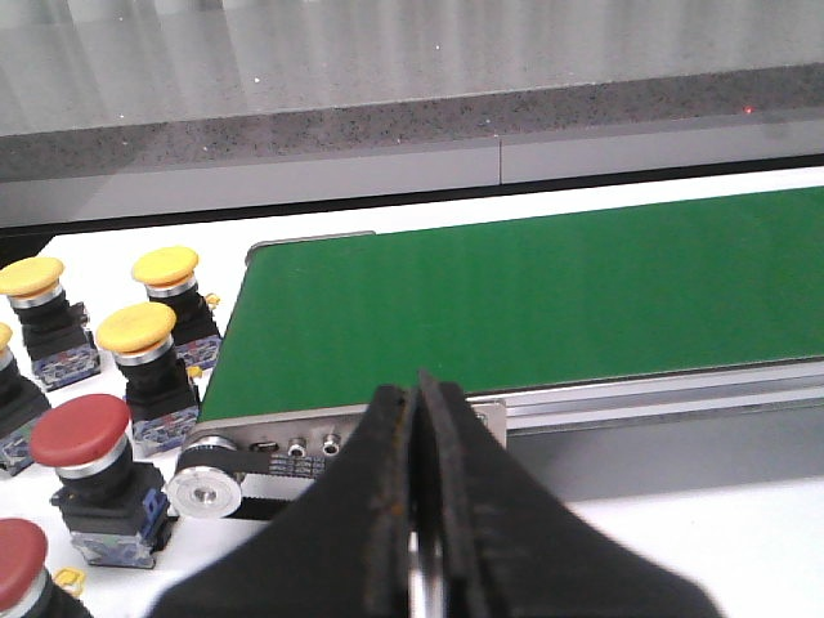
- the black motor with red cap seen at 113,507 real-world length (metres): 0.083
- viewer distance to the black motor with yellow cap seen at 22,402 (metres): 0.337
